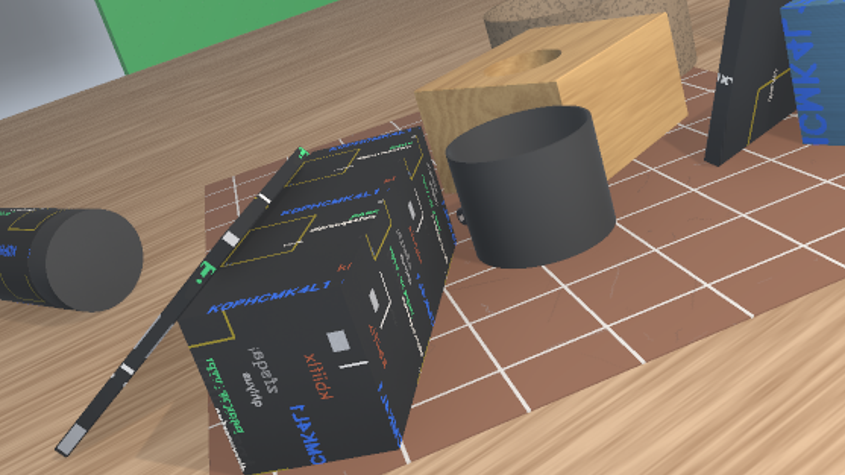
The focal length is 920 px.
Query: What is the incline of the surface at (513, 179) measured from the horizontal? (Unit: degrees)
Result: 90
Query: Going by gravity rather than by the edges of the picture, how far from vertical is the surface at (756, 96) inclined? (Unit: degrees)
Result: 22
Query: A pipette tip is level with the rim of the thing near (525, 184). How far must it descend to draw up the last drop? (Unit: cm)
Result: 3.6
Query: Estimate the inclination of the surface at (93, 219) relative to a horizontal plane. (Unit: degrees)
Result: 89
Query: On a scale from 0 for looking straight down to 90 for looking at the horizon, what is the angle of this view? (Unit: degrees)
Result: 69
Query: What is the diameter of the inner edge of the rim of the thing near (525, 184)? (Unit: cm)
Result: 5.3
